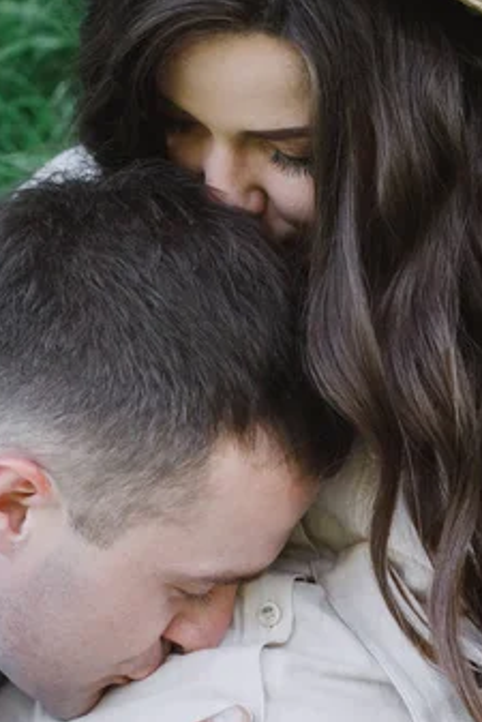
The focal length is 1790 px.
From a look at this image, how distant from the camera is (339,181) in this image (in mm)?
2495

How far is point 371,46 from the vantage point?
2474 mm

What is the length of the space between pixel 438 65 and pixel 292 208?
292 millimetres

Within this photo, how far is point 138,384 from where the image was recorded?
7.59 feet

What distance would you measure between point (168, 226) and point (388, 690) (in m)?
0.71

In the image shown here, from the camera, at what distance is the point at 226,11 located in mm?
2439

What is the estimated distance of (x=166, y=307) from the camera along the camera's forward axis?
7.66 feet

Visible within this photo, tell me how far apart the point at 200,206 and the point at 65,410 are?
360 millimetres

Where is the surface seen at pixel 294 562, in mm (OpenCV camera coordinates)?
(80, 302, 2687)

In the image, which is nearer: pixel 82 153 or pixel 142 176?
pixel 142 176

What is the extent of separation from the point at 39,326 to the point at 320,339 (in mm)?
374

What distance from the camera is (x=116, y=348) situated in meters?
2.32

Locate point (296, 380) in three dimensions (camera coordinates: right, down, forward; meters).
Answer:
(0.07, 0.03, 2.40)

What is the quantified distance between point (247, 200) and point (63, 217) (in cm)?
32

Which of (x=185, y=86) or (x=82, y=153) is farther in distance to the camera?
(x=82, y=153)

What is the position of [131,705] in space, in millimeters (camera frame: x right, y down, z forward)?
(-151, 477, 2484)

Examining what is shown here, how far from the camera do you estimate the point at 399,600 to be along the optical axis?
2.52 m

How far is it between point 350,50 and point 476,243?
0.33m

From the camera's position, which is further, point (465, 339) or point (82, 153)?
point (82, 153)

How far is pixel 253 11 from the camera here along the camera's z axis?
2.45 metres

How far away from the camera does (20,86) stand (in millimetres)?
4281
